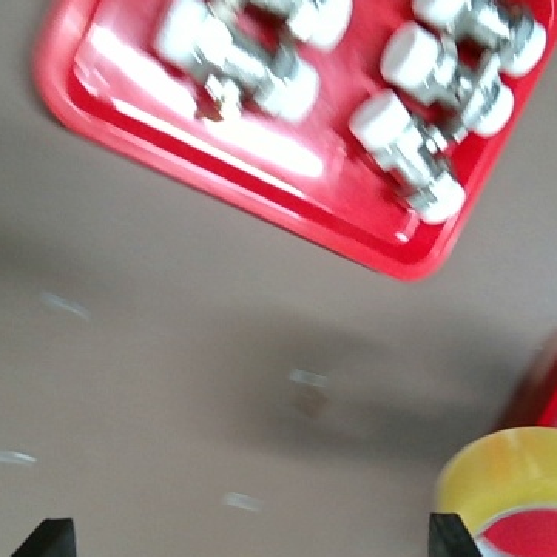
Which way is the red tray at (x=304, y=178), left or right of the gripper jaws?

right

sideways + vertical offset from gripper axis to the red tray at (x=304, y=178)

right by 1.9 cm and up by 13.1 cm

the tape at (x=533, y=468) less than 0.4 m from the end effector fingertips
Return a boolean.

true

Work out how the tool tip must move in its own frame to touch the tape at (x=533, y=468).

right by 14.1 cm, down by 4.3 cm and forward by 15.8 cm

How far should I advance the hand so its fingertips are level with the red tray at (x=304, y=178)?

~31.1 cm

